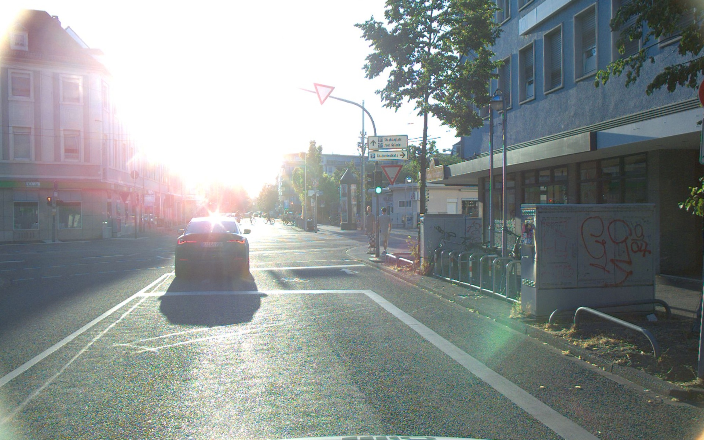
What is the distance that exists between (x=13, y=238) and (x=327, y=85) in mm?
26994

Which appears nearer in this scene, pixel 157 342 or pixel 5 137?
pixel 157 342

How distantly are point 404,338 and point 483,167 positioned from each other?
41.6 ft

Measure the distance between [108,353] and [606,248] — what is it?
7084 millimetres

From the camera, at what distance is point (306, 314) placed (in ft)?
30.4

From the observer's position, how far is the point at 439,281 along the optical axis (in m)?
13.6

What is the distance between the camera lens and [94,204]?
132ft

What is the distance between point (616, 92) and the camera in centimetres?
1506

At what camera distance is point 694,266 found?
13.6 meters

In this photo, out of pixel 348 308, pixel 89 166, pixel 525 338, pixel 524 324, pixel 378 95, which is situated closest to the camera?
pixel 525 338

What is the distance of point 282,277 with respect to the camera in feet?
49.1

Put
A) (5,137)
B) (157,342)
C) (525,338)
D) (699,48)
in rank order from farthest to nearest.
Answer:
1. (5,137)
2. (525,338)
3. (157,342)
4. (699,48)

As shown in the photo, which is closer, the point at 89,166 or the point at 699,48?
the point at 699,48

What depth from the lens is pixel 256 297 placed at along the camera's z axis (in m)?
11.2

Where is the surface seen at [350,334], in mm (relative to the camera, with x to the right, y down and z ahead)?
(-97, 1473, 7760)

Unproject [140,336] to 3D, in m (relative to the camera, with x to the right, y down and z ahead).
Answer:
(-2.79, 1.47, 7.63)

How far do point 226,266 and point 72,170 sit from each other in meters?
30.4

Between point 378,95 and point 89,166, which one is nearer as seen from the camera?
point 378,95

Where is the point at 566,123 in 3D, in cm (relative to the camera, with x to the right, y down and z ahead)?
(615, -261, 1744)

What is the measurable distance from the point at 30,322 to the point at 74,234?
3376 centimetres

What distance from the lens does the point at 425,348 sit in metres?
7.09

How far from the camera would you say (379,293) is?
470 inches

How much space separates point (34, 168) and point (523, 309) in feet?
124
